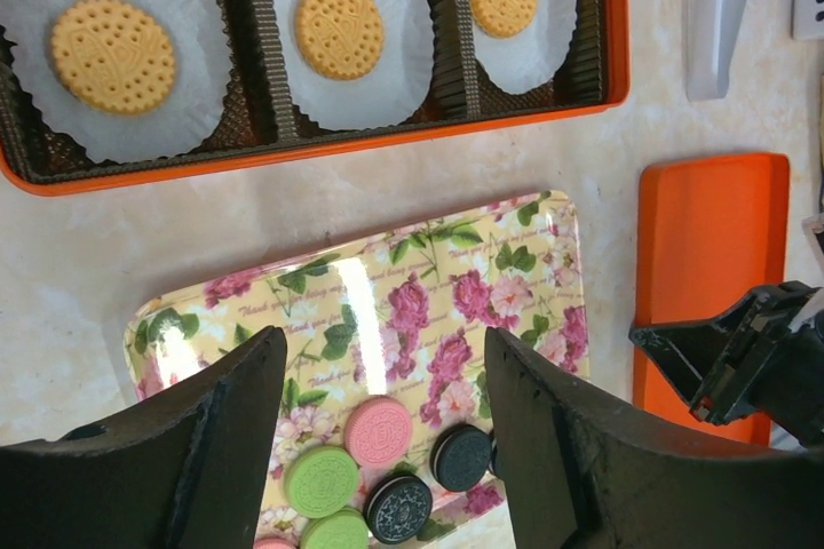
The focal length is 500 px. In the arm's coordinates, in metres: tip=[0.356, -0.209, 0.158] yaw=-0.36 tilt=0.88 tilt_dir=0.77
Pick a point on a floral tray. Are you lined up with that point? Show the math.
Floral tray: at (383, 303)
Going straight down, the gripper lands at: (268, 287)
Gap right in the picture ~ 0.070 m
Gap up in the picture ~ -0.013 m
Picture right, in the arm's axes = (cos(yaw), sin(yaw)) = (cos(-0.36), sin(-0.36)) = (0.936, -0.352)
Picture up, in the arm's axes = (-sin(yaw), cos(yaw)) = (0.352, 0.936)
Move = gap right * picture right + gap up * picture up = 0.070 * (0.936, -0.352) + (-0.013) * (0.352, 0.936) = (0.061, -0.037) m
New position = tip + move = (0.356, -0.209) + (0.061, -0.037) = (0.417, -0.246) m
Distance to move = sqrt(0.061**2 + (-0.037)**2) = 0.071 m
Lined up (within 0.02 m)? 0.071 >= 0.02, so no
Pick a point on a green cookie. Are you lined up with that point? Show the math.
Green cookie: at (323, 474)
Going straight down, the gripper lands at: (268, 287)
Gap right in the picture ~ 0.028 m
Gap up in the picture ~ -0.112 m
Picture right, in the arm's axes = (cos(yaw), sin(yaw)) = (cos(-0.36), sin(-0.36)) = (0.936, -0.352)
Picture up, in the arm's axes = (-sin(yaw), cos(yaw)) = (0.352, 0.936)
Move = gap right * picture right + gap up * picture up = 0.028 * (0.936, -0.352) + (-0.112) * (0.352, 0.936) = (-0.013, -0.115) m
New position = tip + move = (0.356, -0.209) + (-0.013, -0.115) = (0.343, -0.324) m
Distance to move = sqrt((-0.013)**2 + (-0.115)**2) = 0.116 m
Lined up (within 0.02 m)? 0.116 >= 0.02, so no
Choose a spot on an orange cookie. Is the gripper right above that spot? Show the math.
Orange cookie: at (110, 42)
Going straight down, the gripper lands at: (268, 287)
Gap right in the picture ~ -0.071 m
Gap up in the picture ~ 0.113 m
Picture right, in the arm's axes = (cos(yaw), sin(yaw)) = (cos(-0.36), sin(-0.36)) = (0.936, -0.352)
Picture up, in the arm's axes = (-sin(yaw), cos(yaw)) = (0.352, 0.936)
Move = gap right * picture right + gap up * picture up = -0.071 * (0.936, -0.352) + 0.113 * (0.352, 0.936) = (-0.027, 0.131) m
New position = tip + move = (0.356, -0.209) + (-0.027, 0.131) = (0.329, -0.078) m
Distance to move = sqrt((-0.027)**2 + 0.131**2) = 0.134 m
Lined up (within 0.02 m)? 0.134 >= 0.02, so no
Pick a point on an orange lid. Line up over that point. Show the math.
Orange lid: at (713, 200)
Going straight down, the gripper lands at: (268, 287)
Gap right in the picture ~ 0.409 m
Gap up in the picture ~ 0.058 m
Picture right, in the arm's axes = (cos(yaw), sin(yaw)) = (cos(-0.36), sin(-0.36)) = (0.936, -0.352)
Picture up, in the arm's axes = (-sin(yaw), cos(yaw)) = (0.352, 0.936)
Move = gap right * picture right + gap up * picture up = 0.409 * (0.936, -0.352) + 0.058 * (0.352, 0.936) = (0.403, -0.090) m
New position = tip + move = (0.356, -0.209) + (0.403, -0.090) = (0.759, -0.299) m
Distance to move = sqrt(0.403**2 + (-0.090)**2) = 0.413 m
Lined up before the move (within 0.02 m)? 0.413 >= 0.02, so no
